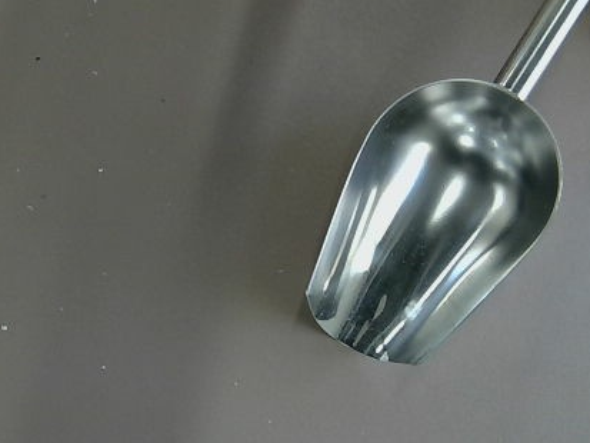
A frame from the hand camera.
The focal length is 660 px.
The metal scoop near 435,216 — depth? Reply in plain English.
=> Close to 330 mm.
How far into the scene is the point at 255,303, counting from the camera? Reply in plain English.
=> 347 mm.
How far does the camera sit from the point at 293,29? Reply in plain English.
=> Somewhere near 361 mm.
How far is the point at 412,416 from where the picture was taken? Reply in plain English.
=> Around 346 mm.
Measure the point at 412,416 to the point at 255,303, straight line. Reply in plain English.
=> About 102 mm apart.
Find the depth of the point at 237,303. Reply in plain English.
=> The depth is 347 mm.
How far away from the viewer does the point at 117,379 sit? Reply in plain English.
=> Somewhere near 341 mm.
